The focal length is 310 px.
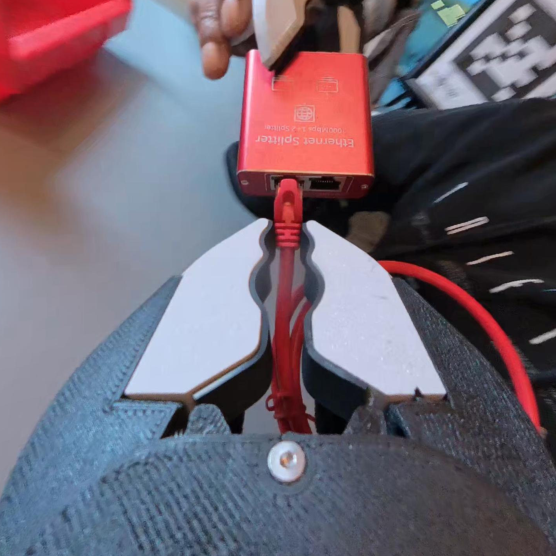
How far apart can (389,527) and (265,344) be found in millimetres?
39

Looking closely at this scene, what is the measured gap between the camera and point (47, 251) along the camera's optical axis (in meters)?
0.199

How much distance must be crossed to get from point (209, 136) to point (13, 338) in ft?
0.934

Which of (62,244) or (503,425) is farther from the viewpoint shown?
(62,244)

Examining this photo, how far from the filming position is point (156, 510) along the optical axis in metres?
0.049

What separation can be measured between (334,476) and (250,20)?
0.187m

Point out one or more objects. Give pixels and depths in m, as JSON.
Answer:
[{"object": "red switch", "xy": [305, 114], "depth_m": 0.131}, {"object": "red bin", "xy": [15, 5], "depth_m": 0.286}, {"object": "pale grey table", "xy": [36, 257], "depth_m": 0.194}]

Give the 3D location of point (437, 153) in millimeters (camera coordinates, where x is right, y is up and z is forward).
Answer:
(201, 158, 373)

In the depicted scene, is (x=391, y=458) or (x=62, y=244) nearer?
(x=391, y=458)

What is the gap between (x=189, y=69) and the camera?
42.5 centimetres

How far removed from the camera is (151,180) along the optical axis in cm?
27.8

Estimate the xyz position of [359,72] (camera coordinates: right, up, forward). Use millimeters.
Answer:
(38, 96, 135)

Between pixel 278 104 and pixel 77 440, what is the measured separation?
132 millimetres

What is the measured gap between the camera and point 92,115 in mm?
276

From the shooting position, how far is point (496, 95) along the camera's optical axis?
21.71 inches

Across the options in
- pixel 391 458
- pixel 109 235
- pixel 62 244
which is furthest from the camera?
pixel 109 235

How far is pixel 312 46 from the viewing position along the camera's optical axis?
187 millimetres

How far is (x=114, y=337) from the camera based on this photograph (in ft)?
0.257
